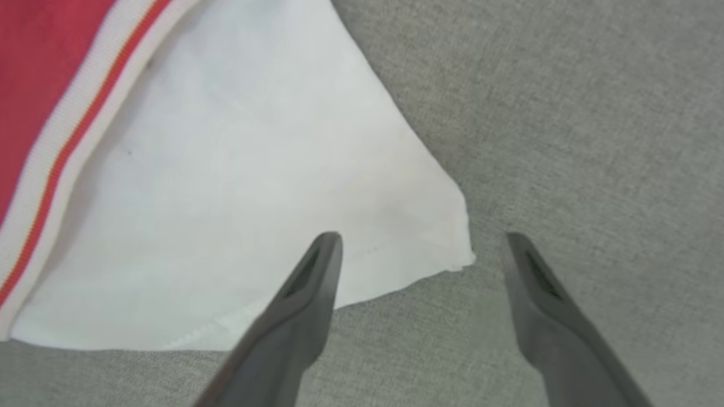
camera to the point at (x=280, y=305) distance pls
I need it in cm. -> approx. 8.5 cm
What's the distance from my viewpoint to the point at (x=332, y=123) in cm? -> approx. 13.7 cm
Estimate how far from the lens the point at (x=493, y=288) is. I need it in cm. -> approx. 14.5 cm
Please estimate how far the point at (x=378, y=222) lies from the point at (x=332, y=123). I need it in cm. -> approx. 3.7 cm
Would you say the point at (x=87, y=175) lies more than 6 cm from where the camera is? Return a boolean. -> true
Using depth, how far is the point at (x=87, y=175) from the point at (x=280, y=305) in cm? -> approx. 9.9 cm
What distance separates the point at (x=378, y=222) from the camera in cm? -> approx. 14.2 cm
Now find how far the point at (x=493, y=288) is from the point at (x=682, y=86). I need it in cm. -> approx. 10.2 cm
